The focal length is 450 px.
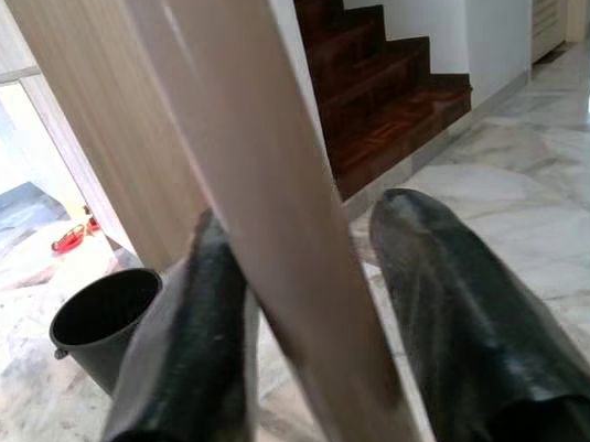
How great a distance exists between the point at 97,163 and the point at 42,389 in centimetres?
70.7

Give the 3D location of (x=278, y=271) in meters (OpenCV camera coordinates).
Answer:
(-0.003, 0.008, 0.070)

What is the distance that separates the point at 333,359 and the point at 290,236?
26 mm

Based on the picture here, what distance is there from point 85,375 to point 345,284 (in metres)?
1.418

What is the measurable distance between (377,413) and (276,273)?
0.036 m

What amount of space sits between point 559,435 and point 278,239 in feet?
0.191

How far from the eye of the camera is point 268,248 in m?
0.069

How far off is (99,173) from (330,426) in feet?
4.875

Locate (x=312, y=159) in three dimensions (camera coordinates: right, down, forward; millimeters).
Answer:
(3, -9, 69)

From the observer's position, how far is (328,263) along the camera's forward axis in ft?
0.232

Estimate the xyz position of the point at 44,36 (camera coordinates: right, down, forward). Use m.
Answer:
(-0.705, -0.518, 1.225)

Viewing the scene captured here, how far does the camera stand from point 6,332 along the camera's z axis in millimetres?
1576

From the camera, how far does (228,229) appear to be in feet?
0.238

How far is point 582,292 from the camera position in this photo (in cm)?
107.0

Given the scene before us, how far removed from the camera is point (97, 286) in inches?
45.97

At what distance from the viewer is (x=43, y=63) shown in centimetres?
123.8

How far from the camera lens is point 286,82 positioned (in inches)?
2.64

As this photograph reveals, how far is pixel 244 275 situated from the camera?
0.241ft
